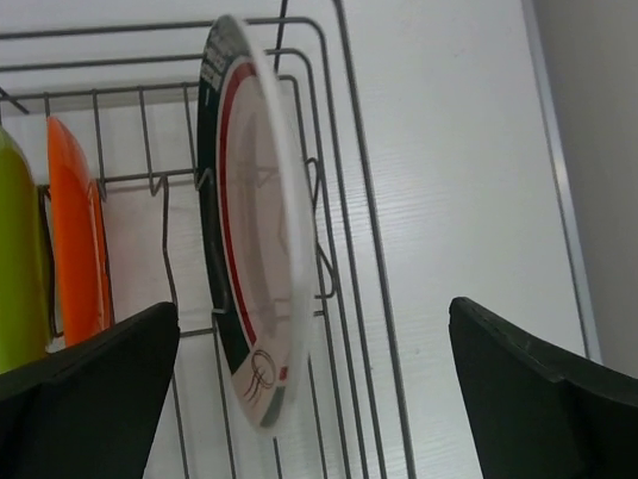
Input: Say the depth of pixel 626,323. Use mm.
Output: 383mm.
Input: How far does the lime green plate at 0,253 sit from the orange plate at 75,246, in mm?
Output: 29mm.
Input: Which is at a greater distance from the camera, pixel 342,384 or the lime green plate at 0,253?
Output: Pixel 342,384.
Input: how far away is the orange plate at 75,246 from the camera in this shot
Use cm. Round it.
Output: 20cm.
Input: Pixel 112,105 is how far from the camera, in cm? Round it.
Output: 34cm.
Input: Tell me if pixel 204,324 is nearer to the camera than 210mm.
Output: Nope.
